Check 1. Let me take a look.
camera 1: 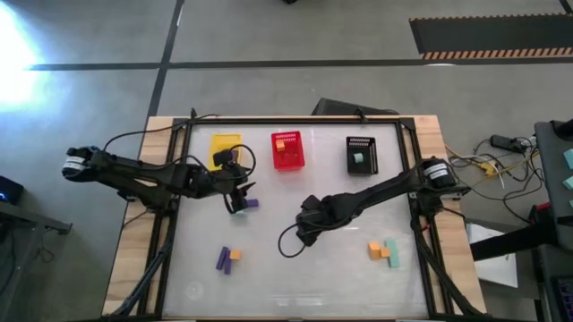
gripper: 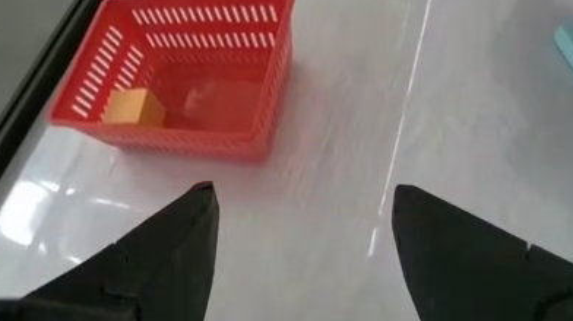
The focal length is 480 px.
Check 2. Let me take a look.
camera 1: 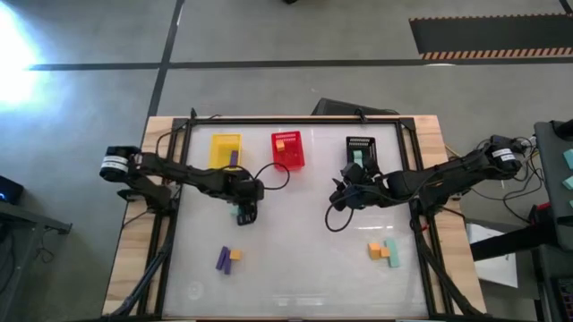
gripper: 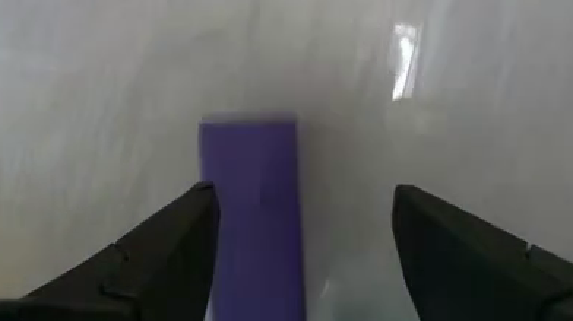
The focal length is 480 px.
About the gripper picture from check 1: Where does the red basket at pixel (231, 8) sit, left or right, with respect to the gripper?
left
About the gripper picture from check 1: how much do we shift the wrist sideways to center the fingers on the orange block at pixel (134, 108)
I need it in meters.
left 0.101m
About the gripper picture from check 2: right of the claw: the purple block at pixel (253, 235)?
no
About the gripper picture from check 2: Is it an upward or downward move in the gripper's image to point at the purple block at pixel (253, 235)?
down
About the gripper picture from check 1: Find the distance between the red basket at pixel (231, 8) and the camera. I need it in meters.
0.327m
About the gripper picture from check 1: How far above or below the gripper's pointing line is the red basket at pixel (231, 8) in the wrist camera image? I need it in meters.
up 0.017m
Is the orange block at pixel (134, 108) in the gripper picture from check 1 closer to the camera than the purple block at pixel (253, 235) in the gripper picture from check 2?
no
